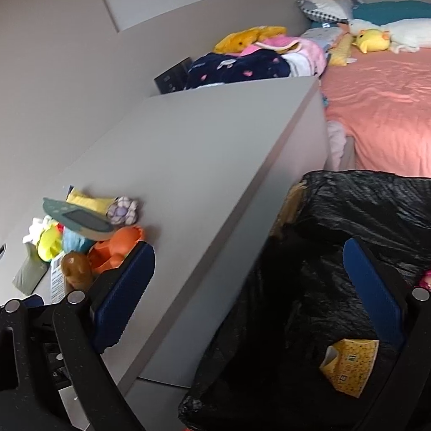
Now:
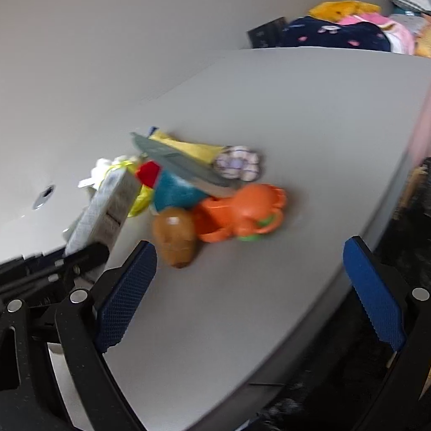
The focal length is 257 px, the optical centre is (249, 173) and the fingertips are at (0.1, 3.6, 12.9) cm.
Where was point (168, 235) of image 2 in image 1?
[70, 270]
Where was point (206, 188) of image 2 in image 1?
[90, 236]
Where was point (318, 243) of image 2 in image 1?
[172, 266]
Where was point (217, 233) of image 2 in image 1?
[102, 266]
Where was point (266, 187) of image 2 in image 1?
[132, 228]
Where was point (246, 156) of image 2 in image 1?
[128, 205]
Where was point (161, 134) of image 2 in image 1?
[76, 192]
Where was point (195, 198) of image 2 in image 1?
[88, 243]
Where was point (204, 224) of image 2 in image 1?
[97, 261]
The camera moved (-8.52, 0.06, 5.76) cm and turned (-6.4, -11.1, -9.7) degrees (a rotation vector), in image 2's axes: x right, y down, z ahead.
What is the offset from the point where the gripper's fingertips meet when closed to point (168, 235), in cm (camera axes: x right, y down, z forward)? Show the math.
Match in image 1: (70, 270)
Lens distortion: too large to triangulate
Depth by eye ~ 16.3 cm
Right of the camera ~ -5.4 cm
Down from the camera ~ 4.1 cm
Offset = (right, down, depth) - fingertips = (-5.4, 4.1, 16.3) - (0.1, 3.6, 12.9) = (-5.5, 0.5, 3.4) cm
If I closed now, would that point be between the fingertips? no
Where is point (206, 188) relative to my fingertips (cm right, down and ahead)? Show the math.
Match in image 1: (90, 236)
Lens distortion: too large to triangulate
Depth by eye ~ 17.8 cm
Right of the camera = (x - centre x) * depth / focal length = (206 - 249) * 17.8 / 257 = -3.0 cm
Down from the camera = (y - centre y) * depth / focal length = (188 - 173) * 17.8 / 257 = 1.0 cm
Offset = (right, down, depth) - fingertips = (-3.0, 1.0, 17.8) - (0.1, 3.6, 12.9) = (-3.1, -2.6, 4.9) cm
If I closed now, would that point be between the fingertips? no
